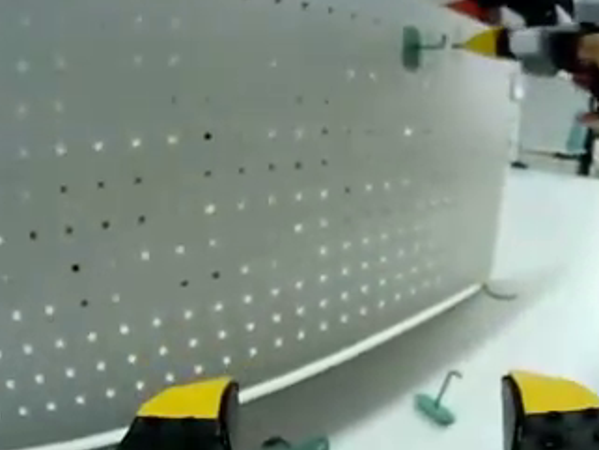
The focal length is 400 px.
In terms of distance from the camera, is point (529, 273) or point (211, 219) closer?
point (211, 219)

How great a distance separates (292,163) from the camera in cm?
31.1

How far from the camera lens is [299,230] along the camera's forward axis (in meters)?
0.331

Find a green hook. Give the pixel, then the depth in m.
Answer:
[417,49], 0.356 m

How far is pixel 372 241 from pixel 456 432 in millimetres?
196

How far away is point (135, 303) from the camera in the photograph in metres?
0.264

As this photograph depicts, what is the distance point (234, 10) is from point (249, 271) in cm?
19.7

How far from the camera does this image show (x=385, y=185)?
37.6 centimetres

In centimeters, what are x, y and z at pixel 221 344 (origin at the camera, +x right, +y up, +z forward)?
(-6.6, -9.7, 31.2)

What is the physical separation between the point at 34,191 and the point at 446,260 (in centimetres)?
43.9

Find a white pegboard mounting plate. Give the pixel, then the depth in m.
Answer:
[172,168], 0.259 m

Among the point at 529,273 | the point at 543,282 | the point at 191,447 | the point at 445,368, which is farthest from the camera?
the point at 529,273

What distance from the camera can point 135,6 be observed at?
0.698 feet

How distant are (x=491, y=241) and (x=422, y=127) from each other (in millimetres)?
245

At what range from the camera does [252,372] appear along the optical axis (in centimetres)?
33.8

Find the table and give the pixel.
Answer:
(581, 279)

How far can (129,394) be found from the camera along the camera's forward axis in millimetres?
274

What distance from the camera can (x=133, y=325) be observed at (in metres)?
0.266

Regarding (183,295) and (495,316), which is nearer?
(183,295)

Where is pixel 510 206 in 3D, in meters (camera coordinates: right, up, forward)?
(0.594, 0.047, 1.014)
